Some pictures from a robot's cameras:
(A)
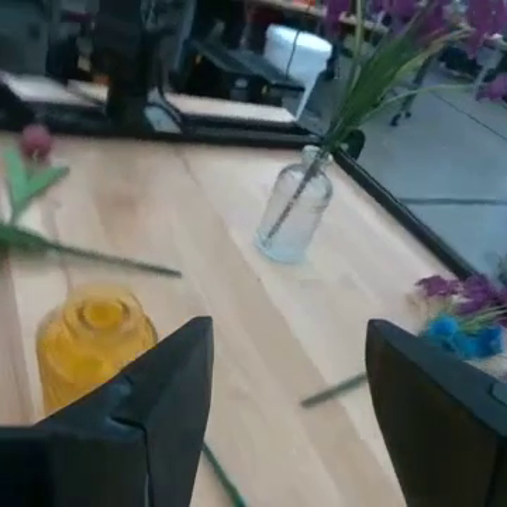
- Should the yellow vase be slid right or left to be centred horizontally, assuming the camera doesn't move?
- right
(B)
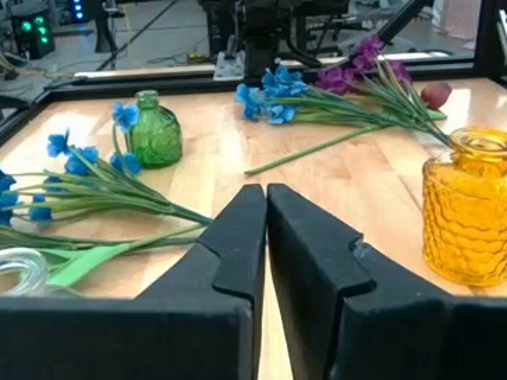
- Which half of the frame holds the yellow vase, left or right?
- right
